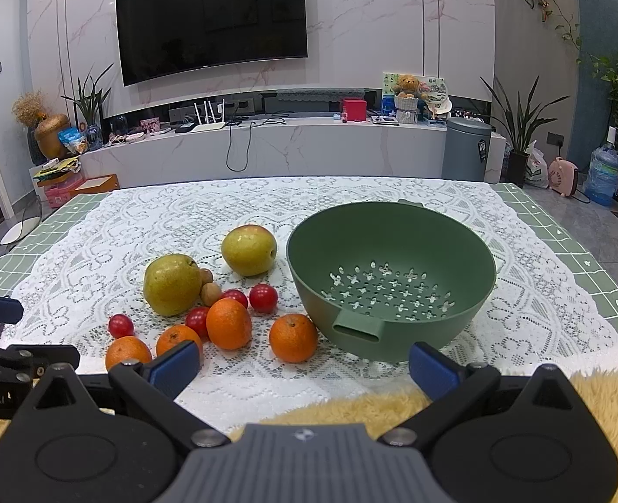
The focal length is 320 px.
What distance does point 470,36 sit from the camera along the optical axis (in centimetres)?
153.0

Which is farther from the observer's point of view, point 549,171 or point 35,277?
point 549,171

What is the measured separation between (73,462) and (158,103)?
234.4cm

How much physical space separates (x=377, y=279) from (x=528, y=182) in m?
2.05

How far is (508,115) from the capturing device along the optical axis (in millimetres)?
1650

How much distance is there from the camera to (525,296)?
13.37 inches

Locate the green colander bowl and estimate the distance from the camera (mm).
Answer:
(461, 252), 323 mm

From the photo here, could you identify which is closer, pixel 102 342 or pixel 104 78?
pixel 102 342

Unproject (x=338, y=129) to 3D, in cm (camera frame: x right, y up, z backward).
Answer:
(16.5, 67.6, -172.1)

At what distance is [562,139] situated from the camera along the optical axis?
179.5 centimetres

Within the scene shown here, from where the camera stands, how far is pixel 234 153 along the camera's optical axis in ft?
5.96

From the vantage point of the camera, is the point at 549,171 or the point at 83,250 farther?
the point at 549,171

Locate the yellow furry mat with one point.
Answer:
[353, 408]

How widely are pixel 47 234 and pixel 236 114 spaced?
1.61 metres

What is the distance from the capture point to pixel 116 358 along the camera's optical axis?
9.48 inches

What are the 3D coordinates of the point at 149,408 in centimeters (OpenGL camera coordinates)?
(-3.6, -3.5, -6.0)

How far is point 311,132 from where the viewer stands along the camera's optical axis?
1735mm

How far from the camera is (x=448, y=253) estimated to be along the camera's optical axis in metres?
0.34

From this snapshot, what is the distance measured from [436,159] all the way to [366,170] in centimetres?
42.5
